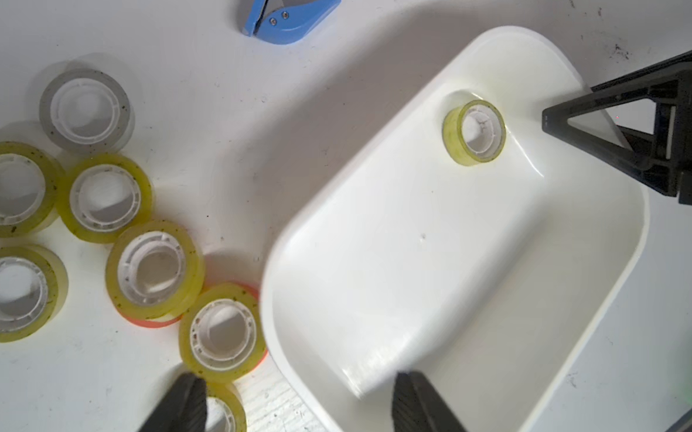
From the lens, pixel (543, 384) is about 247 millimetres away.
Pixel (569, 22) sits 348 millimetres from the camera.
The straight-line distance between pixel (375, 20) and pixel (543, 384) is 242 millimetres.
Pixel (42, 247) has a depth from the camera of 209 millimetres.
Straight-line distance, pixel (245, 250) to pixel (519, 91): 217 millimetres.
